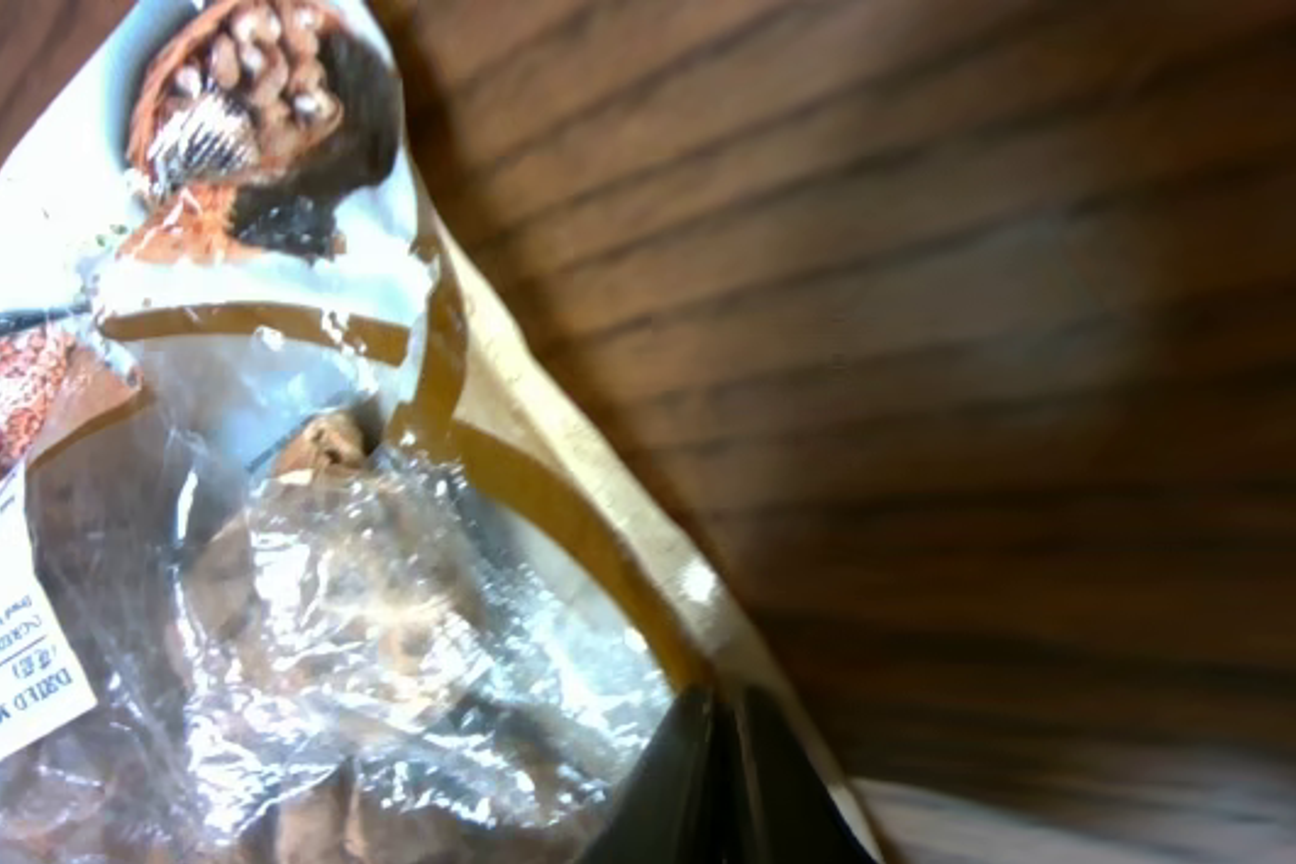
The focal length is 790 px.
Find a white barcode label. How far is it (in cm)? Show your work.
Position in the image: (15, 674)
Endpoints: (21, 472), (21, 748)
Apparent size = 748 - 472 = 276 px
Actual size ~ 4.0 cm
Distance from the camera = focal length * actual size / apparent size = 790 * 4.0 / 276 = 11.4 cm
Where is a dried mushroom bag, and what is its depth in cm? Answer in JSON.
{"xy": [369, 586], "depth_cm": 9.7}
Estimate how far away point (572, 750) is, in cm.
9.6
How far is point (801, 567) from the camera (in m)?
0.087
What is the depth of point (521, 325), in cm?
9.5
